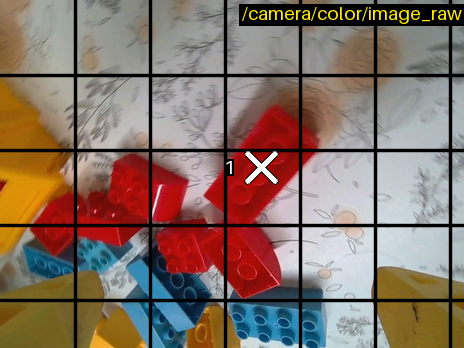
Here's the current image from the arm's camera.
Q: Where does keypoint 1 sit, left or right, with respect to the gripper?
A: Right.
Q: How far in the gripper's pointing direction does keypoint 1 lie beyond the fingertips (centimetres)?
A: 6.8 centimeters.
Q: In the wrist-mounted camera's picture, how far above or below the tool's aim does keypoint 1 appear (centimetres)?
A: Up by 1.1 centimeters.
